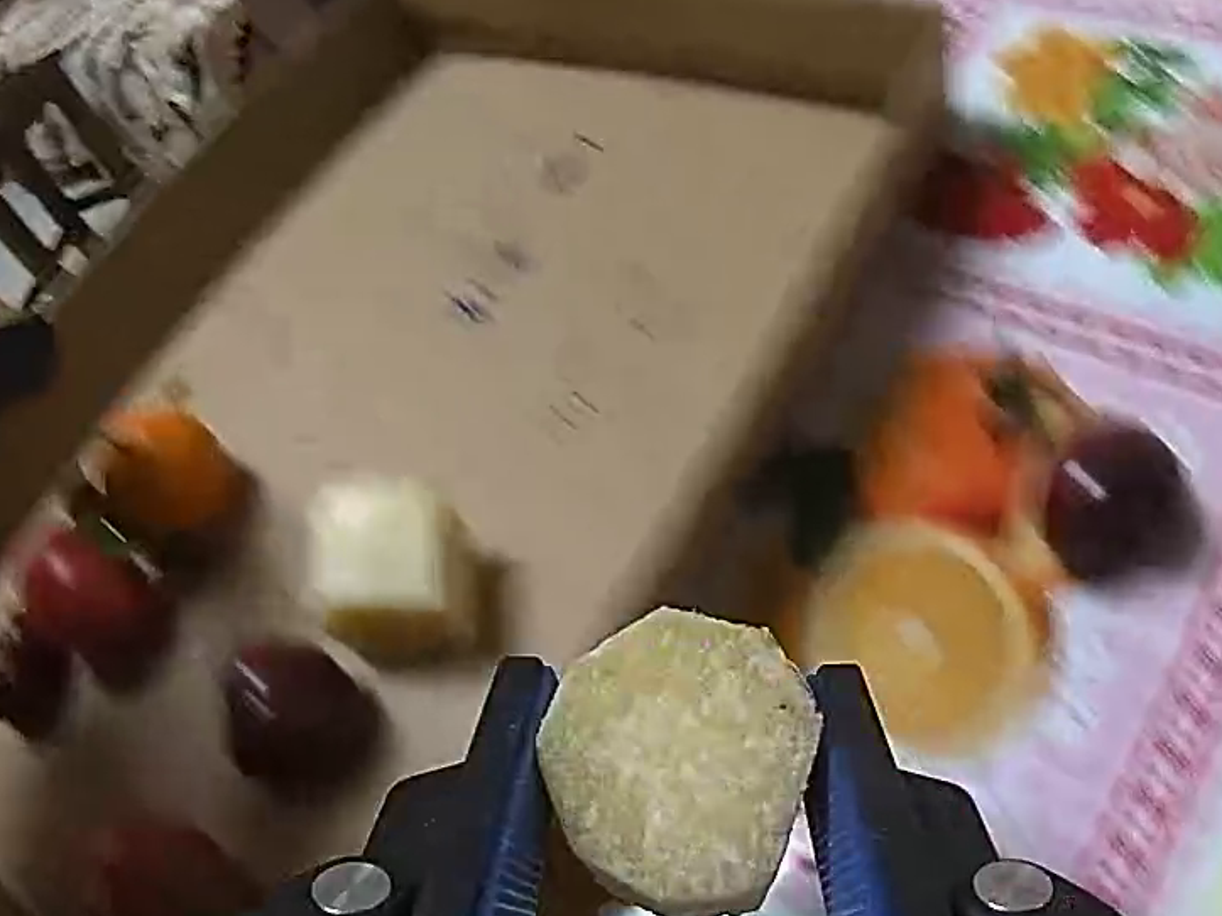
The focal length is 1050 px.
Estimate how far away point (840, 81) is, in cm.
26.9
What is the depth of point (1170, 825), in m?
0.15
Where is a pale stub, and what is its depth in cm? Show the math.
Pixel: (676, 736)
Endpoints: (547, 715), (800, 802)
Size in the image = √((800 − 547)² + (802 − 715)²) = 268 px
Physical size ≈ 2.8 cm
Distance from the camera = focal length × physical size ÷ size in the image = 1050 × 2.8 ÷ 268 = 11.0 cm
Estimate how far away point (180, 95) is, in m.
1.56
